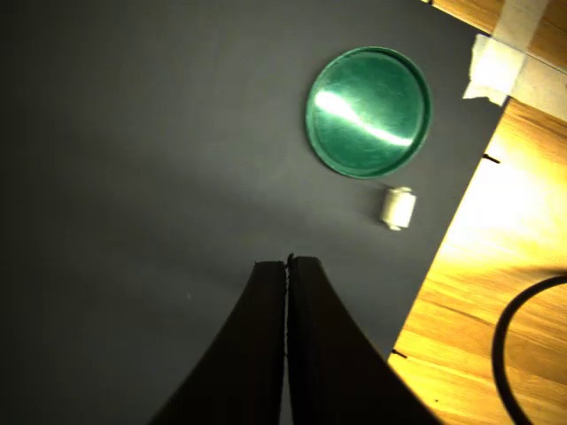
Operator: What is the depth value of the spot at pixel (x=394, y=107) (cm)? Answer in JSON.
Robot: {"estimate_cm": 32.6}
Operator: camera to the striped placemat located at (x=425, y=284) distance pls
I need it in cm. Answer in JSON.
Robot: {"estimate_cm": null}
Operator: The spot at pixel (x=389, y=334) and the green lid located at (x=368, y=112): distance (cm)? Answer in JSON.
Robot: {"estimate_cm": 14.4}
Operator: Let me know the depth of the spot at pixel (x=295, y=180). I need it in cm. Answer in JSON.
Robot: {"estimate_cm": 32.7}
Operator: white terminal visible? Answer in JSON.
Robot: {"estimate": true}
